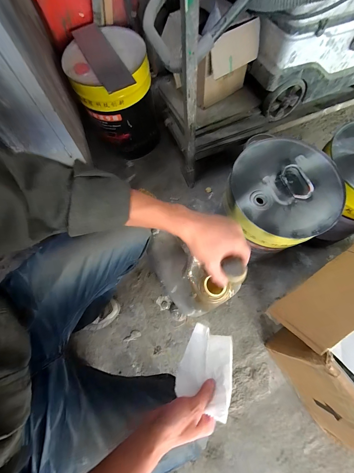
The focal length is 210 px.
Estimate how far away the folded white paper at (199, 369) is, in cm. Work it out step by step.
Endpoints: (230, 336), (214, 420)
Real size ≈ 14.5 cm
Apparent size = √((230 − 214)² + (420 − 336)²) = 86 px
Depth = focal length × real size / apparent size = 210 × 14.5 / 86 = 35.4 cm
